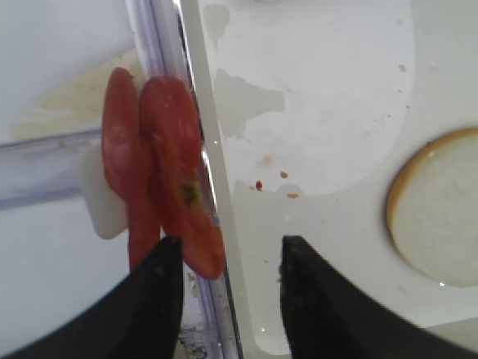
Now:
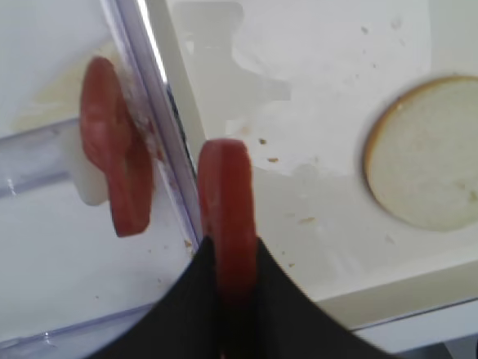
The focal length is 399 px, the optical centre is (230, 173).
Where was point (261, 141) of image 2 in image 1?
[283, 174]
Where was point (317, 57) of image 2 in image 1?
[352, 94]
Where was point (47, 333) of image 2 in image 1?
out of view
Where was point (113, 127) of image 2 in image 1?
[138, 152]
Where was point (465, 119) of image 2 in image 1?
out of view
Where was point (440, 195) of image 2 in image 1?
[461, 248]
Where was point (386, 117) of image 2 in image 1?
[416, 163]
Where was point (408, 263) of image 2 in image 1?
[416, 313]
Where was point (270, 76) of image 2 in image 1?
[301, 108]
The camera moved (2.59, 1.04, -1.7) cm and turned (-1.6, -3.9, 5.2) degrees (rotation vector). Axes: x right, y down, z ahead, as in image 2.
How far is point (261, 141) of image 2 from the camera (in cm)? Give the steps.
Same point in image 1: (283, 174)
Lens distortion: small
Corrected for the turn = (283, 174) rotated by (1.6, 3.9, -5.2) degrees = (310, 157)
Shift in x = 310 − 261 = 49 px
Pixels from centre = 310 − 230 = 80 px
Depth = (focal length × move right − pixels from centre × move ahead) ÷ shift = (399 × 2.59 − 80 × (-1.7)) ÷ 49 = (1033.41 − (-136)) ÷ 49 = 1169.41 ÷ 49 = 23.9 cm
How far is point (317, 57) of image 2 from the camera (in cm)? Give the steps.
Same point in image 1: (352, 94)
Lens distortion: small
Corrected for the turn = (352, 94) rotated by (1.6, 3.9, -5.2) degrees = (375, 68)
Shift in x = 375 − 317 = 58 px
Pixels from centre = 375 − 230 = 145 px
Depth = (focal length × move right − pixels from centre × move ahead) ÷ shift = (399 × 2.59 − 145 × (-1.7)) ÷ 58 = (1033.41 − (-246.5)) ÷ 58 = 1279.91 ÷ 58 = 22.1 cm
